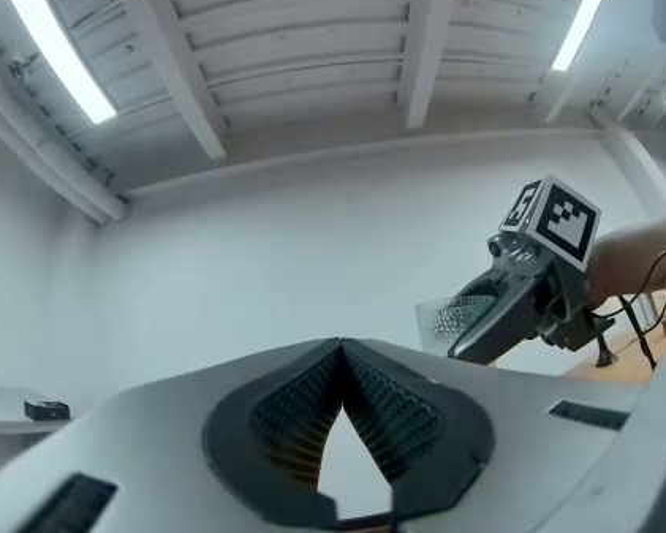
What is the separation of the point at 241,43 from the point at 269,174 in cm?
88.8

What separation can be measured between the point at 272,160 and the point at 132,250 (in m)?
1.283

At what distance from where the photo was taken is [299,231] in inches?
57.38

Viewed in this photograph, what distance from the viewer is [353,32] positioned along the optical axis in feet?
3.041

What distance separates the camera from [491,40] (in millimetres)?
953

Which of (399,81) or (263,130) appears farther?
(263,130)

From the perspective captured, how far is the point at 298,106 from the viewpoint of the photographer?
1.355 m

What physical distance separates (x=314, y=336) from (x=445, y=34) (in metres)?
1.766

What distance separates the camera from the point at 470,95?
1.407 meters

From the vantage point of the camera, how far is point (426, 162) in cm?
152.6

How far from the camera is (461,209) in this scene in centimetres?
139.5

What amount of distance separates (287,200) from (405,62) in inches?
47.31

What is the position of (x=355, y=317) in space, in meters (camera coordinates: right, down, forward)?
(0.115, 0.270, 1.275)

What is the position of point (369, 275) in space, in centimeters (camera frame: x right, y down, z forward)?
(20.2, 5.6, 133.7)

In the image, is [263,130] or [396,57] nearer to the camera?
[396,57]

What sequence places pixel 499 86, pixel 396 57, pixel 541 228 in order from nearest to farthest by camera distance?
pixel 541 228 → pixel 396 57 → pixel 499 86

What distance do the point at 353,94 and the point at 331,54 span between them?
1.067 ft

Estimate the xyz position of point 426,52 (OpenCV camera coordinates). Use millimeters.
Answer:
(507, -1126, 893)

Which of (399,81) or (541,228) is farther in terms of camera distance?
(399,81)

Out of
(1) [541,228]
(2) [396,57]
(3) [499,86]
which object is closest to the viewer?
(1) [541,228]

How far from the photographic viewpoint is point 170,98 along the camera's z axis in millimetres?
1108

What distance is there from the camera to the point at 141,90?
1.000 metres

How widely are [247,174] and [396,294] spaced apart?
4.353 ft
